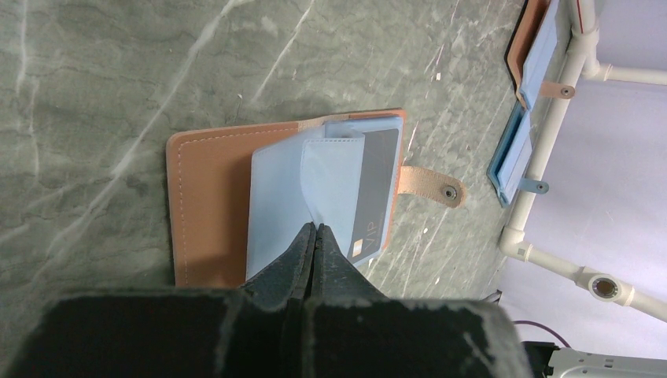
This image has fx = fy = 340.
Query: what depth is point (444, 193) at
Result: Close to 234 millimeters.
Query: From the camera's point of view, which is nearer: point (418, 96) or point (21, 335)?
Result: Should be point (21, 335).
Query: What's the distance to point (478, 169) from the camera position?
Result: It's 390 millimeters away.
Query: how far between point (337, 211) and point (478, 169)
Result: Around 266 millimeters, point to point.
Query: What depth would a depth sensor at the camera report for point (152, 48)?
Result: Estimated at 108 millimeters.
Query: What distance is there between point (418, 96) and point (553, 278)?
Result: That's roughly 692 millimeters.
Query: How long would a straight line from point (21, 335) to point (444, 193) be?
Result: About 221 millimeters apart.
